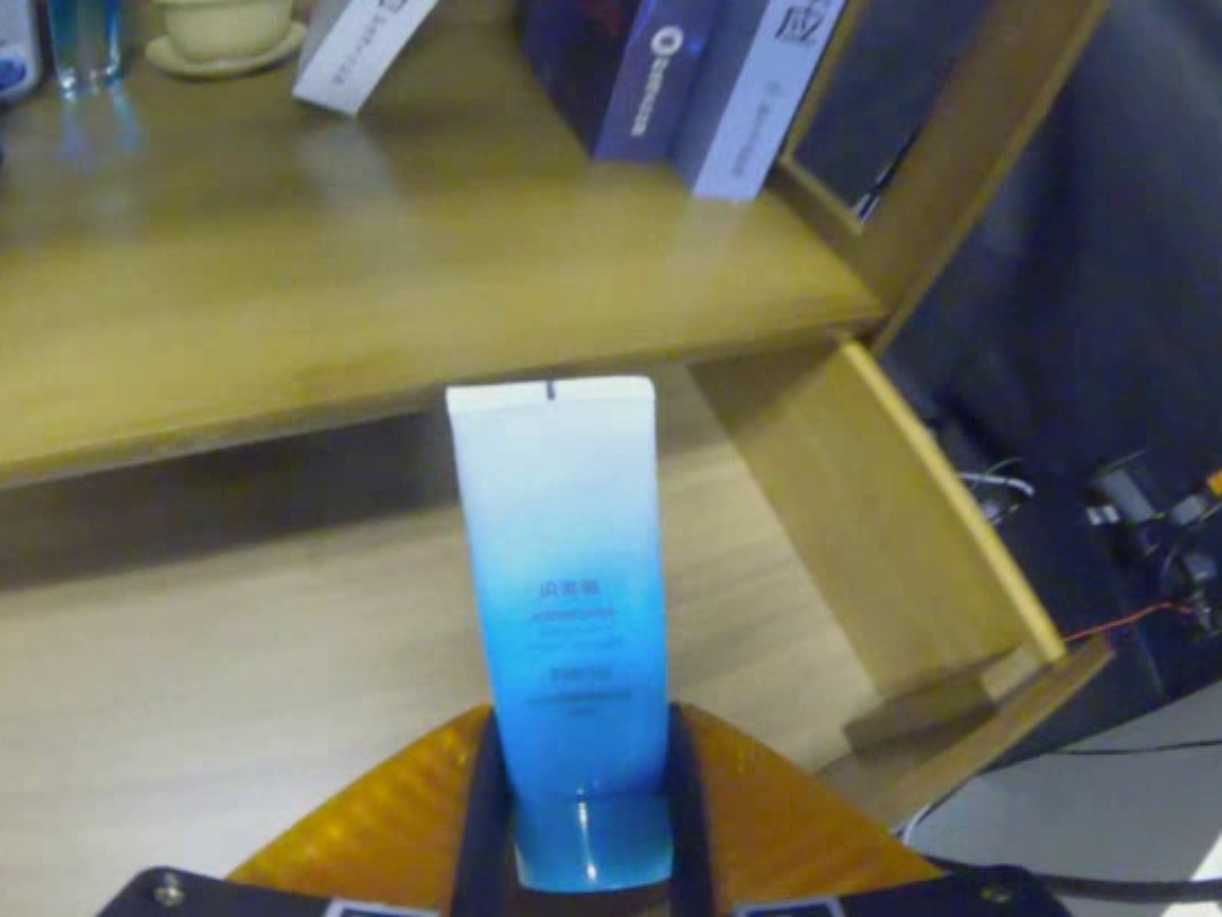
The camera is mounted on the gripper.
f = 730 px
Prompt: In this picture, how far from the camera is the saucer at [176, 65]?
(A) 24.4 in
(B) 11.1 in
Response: B

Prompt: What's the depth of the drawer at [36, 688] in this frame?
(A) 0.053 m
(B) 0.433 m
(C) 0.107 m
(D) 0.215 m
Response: D

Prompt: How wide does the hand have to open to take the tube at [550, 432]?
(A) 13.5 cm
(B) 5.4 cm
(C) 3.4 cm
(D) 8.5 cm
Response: C

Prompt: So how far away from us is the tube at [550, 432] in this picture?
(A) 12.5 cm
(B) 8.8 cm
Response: A

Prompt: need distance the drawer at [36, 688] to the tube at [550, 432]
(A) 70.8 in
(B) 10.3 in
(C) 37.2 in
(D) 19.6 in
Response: B

